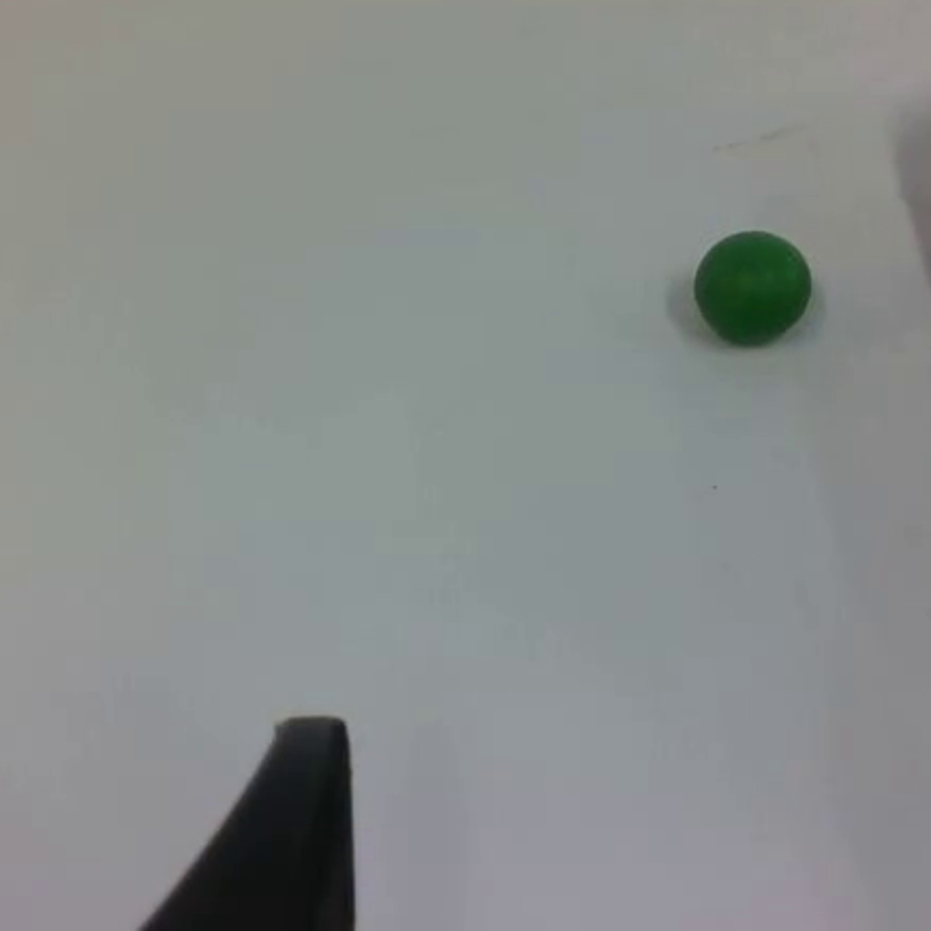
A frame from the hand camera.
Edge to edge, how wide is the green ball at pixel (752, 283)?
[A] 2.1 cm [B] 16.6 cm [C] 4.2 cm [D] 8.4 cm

[C] 4.2 cm

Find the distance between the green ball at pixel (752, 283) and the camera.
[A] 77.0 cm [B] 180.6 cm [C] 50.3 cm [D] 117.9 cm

[C] 50.3 cm

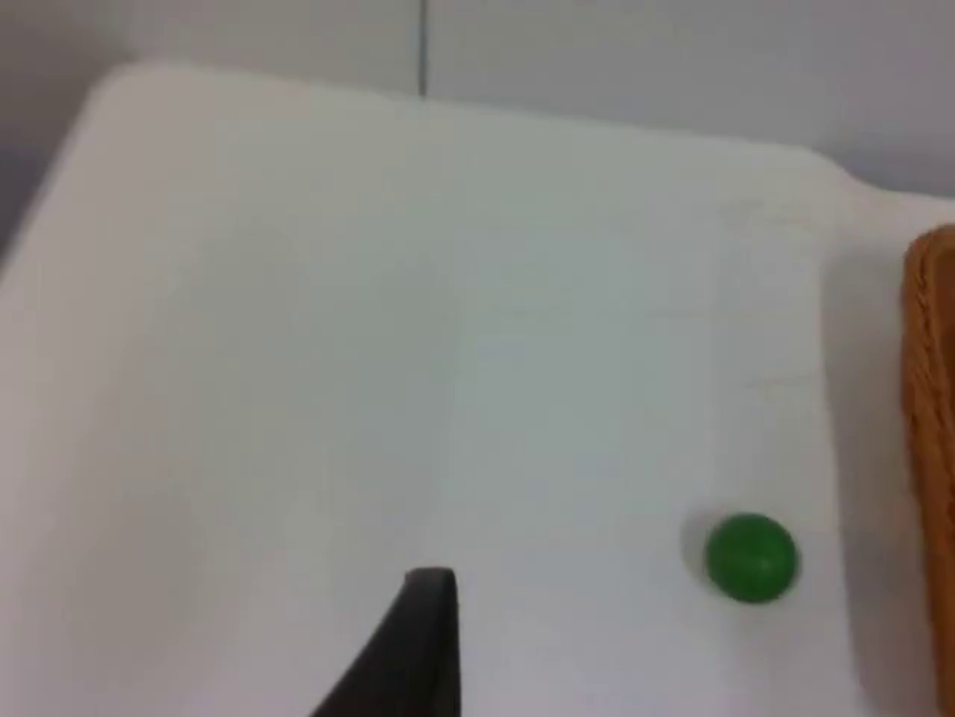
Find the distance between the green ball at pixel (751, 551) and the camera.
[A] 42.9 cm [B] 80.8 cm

[A] 42.9 cm

